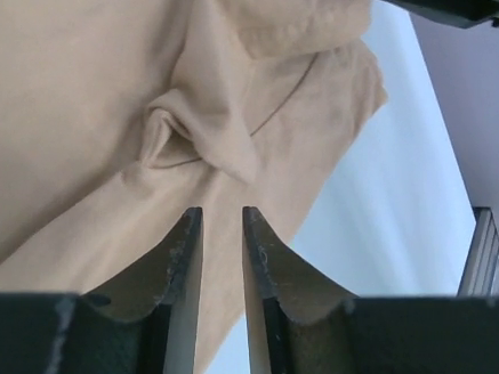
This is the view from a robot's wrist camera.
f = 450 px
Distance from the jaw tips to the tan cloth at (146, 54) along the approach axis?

roughly 3.6 inches

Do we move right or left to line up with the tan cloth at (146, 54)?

left

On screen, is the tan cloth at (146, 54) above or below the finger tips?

above

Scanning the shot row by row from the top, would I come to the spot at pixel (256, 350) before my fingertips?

no

